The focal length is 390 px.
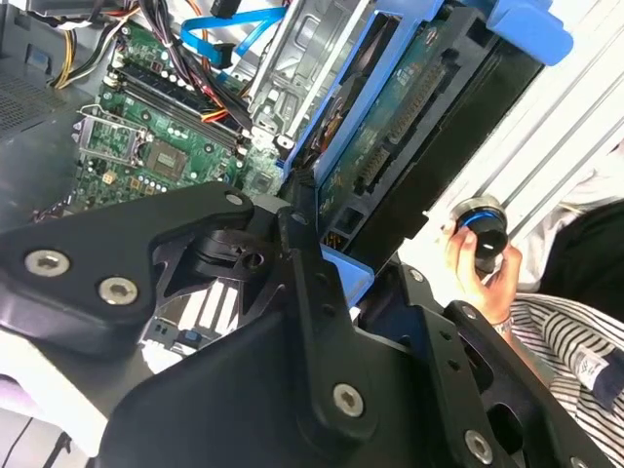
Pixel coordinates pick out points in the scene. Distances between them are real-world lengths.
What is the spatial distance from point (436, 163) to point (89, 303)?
0.299 feet

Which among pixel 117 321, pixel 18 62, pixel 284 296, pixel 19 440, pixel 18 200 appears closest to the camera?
pixel 117 321

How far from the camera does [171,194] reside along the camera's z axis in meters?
0.10

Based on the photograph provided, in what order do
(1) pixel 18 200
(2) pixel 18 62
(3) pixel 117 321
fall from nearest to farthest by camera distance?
(3) pixel 117 321
(1) pixel 18 200
(2) pixel 18 62

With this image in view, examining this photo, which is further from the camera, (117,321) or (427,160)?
(427,160)

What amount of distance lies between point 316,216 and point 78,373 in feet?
0.26

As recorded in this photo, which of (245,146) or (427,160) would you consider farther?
(245,146)

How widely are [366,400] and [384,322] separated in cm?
5.2

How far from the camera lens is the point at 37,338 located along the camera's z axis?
61mm

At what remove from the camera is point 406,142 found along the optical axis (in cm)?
11.0

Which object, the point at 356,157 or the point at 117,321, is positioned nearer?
the point at 117,321

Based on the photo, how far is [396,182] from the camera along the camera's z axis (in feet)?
0.37

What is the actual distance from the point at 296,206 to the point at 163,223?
4.9 cm

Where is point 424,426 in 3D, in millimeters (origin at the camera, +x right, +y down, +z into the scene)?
(22, 37, 72)

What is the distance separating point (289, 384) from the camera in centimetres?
6.8

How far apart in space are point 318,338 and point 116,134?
0.44 m

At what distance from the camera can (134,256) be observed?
0.239 feet

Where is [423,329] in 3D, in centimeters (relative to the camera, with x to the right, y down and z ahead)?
(2.7, 2.3, 9.2)

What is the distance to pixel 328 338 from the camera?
7.2cm

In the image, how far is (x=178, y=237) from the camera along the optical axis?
0.09 m

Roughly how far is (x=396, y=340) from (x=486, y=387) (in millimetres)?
26

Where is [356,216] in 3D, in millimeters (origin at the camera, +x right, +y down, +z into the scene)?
(14, -5, 121)

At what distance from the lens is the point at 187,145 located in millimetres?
441
